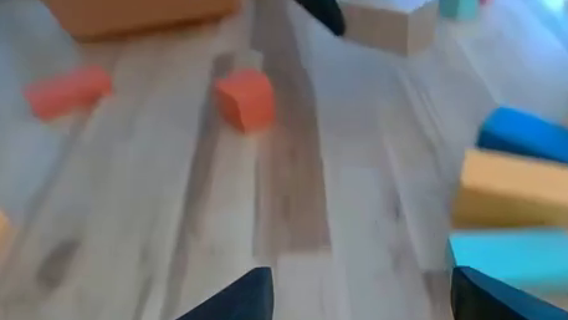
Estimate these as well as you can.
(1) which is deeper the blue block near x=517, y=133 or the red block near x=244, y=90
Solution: The red block
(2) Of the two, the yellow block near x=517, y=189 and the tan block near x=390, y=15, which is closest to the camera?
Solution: The yellow block
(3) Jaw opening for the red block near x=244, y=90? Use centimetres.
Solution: 4.1 centimetres
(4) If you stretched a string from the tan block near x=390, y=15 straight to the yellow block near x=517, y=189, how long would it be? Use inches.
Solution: 5.3 inches
